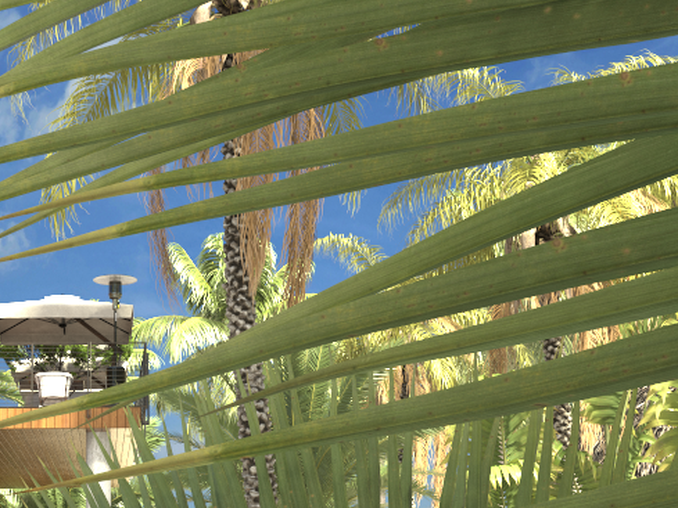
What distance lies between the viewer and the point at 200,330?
45.1 m

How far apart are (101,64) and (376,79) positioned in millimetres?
65

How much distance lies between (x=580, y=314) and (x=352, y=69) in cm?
10

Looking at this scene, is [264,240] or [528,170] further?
[528,170]

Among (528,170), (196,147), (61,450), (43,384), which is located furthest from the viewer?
(61,450)

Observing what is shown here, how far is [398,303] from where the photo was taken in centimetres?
26

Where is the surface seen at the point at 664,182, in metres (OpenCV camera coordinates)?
(4.30, -0.94, 17.07)

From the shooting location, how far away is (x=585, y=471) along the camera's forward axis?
9727 millimetres

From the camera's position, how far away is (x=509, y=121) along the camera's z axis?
249 millimetres

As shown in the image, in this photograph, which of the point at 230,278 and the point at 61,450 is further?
the point at 61,450

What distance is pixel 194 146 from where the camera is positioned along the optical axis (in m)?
0.37

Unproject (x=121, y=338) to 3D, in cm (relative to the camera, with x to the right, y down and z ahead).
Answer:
(-395, 153, 2208)

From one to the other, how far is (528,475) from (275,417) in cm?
32

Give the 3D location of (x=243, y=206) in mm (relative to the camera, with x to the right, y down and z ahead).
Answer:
(-20, -10, 256)

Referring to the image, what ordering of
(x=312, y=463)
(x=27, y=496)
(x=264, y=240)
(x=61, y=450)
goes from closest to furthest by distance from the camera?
(x=312, y=463), (x=264, y=240), (x=61, y=450), (x=27, y=496)

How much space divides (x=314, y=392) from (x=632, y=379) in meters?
17.3

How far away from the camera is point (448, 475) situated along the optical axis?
1035 millimetres

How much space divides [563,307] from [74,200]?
9 cm

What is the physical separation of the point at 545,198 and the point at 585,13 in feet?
0.15

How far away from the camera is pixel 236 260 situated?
15648 mm

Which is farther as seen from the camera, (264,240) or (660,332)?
(264,240)

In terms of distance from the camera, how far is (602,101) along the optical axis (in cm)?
26

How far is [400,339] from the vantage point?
19.1 metres
